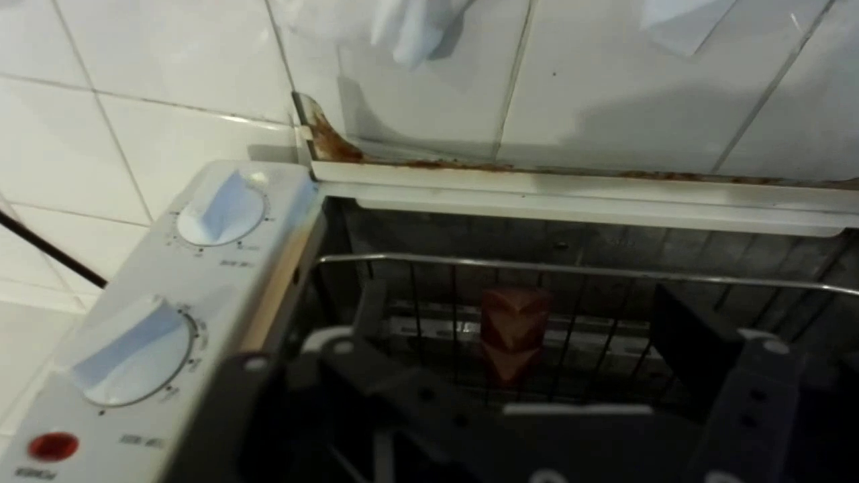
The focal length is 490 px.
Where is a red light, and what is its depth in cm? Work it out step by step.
Position in the image: (54, 447)
Opposite edges: (27, 447), (78, 447)
Size in the image = 78 − 27 = 51 px
Real size ≈ 1.7 cm
Distance from the camera = focal length × real size ÷ size in the image = 490 × 1.7 ÷ 51 = 16.3 cm
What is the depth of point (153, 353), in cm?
17.7
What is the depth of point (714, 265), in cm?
26.7
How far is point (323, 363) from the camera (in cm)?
11.0
